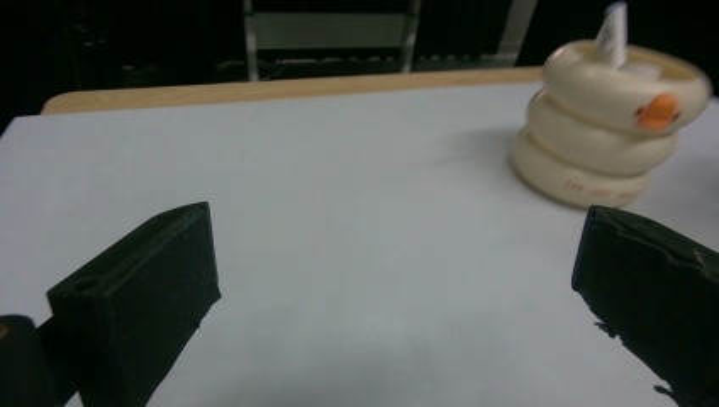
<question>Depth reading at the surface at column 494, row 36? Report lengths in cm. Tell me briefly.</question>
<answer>About 251.1 centimetres from the camera.</answer>
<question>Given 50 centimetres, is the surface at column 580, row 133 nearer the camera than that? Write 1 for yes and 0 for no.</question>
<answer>1</answer>
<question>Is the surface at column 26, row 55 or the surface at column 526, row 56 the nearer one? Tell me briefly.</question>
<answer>The surface at column 26, row 55, I think.</answer>
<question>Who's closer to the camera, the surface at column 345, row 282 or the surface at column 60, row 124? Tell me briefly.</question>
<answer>Pretty sure it's the surface at column 345, row 282.</answer>
